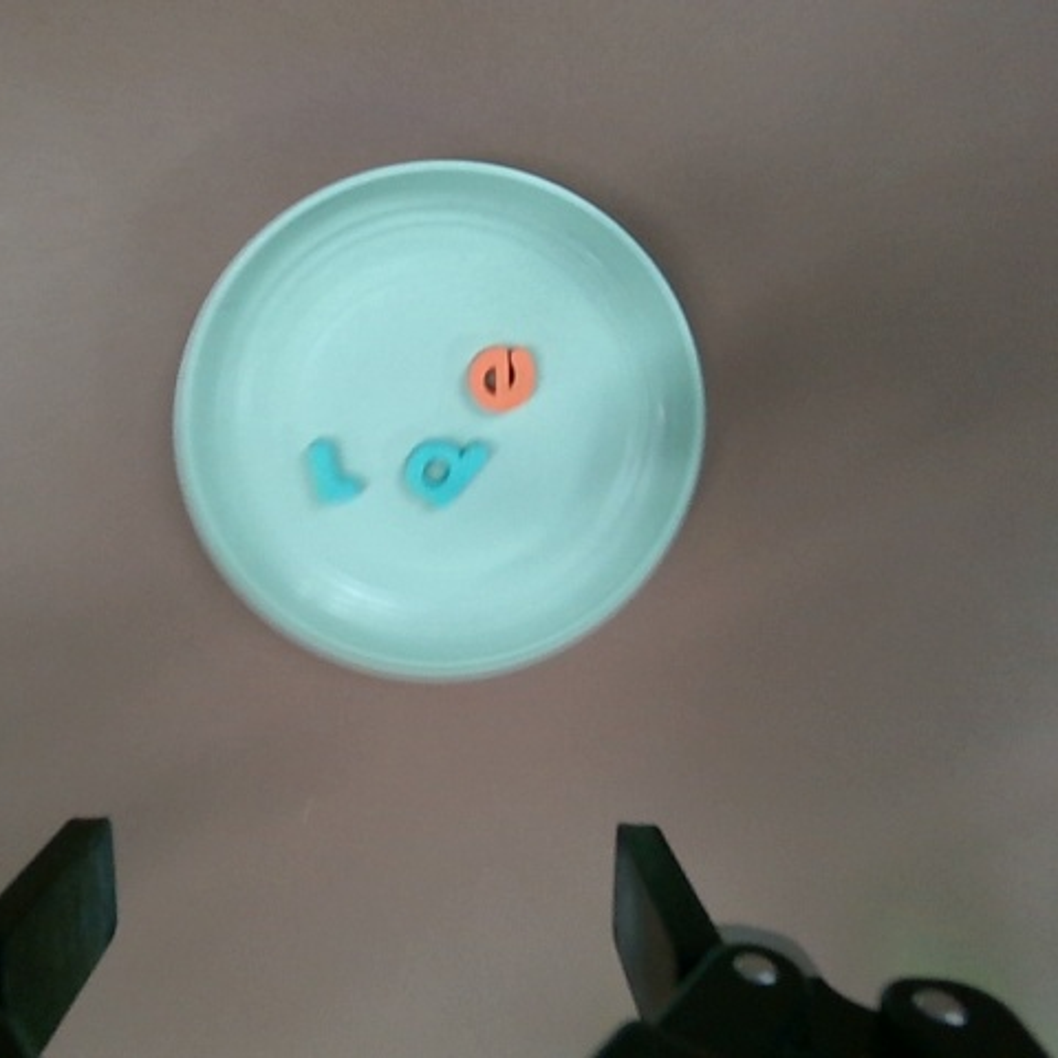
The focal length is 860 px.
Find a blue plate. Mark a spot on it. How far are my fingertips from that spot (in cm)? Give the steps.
Where the fingertips would meet: at (372, 843), depth ~ 16.4 cm
Blue plate: at (426, 534), depth ~ 36.2 cm
Forward = object depth - fingertip depth = 36.2 - 16.4 = 19.8 cm
Right of the fingertips ~ 1.0 cm
Down from the fingertips ~ -5.9 cm
Straight-line distance = sqrt(forward**2 + right**2 + down**2) = sqrt(19.8**2 + 1.0**2 + (-5.9)**2) = 20.7 cm
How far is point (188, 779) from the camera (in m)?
0.403
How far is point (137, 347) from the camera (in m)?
0.334
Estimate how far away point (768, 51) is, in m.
0.307
